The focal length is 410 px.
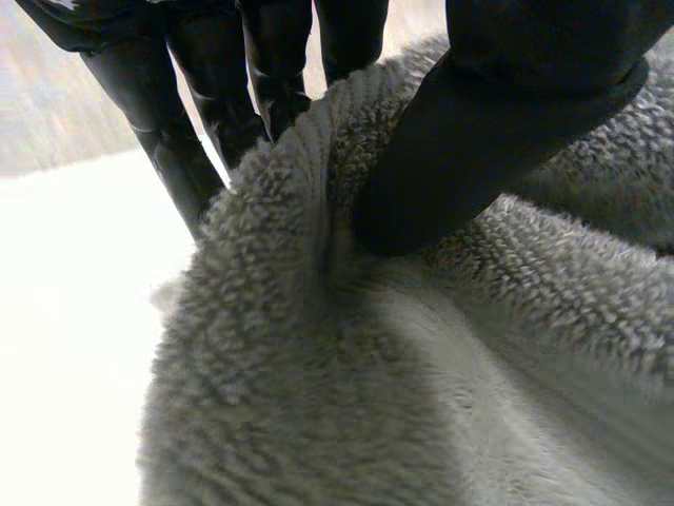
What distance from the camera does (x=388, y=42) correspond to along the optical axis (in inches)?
28.66

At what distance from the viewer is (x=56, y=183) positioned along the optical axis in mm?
546

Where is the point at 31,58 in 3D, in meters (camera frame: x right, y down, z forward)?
(-0.410, -0.265, 0.548)

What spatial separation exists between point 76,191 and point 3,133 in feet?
0.56

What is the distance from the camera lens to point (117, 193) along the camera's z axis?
50.3 cm

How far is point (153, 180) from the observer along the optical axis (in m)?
0.53

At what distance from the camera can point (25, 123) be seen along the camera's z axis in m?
0.57

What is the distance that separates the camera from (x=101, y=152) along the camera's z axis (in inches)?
24.52

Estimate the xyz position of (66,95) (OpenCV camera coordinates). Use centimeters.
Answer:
(-38.4, -22.8, 57.9)

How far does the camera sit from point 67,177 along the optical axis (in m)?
0.56

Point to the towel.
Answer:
(316,357)

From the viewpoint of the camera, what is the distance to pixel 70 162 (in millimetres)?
612
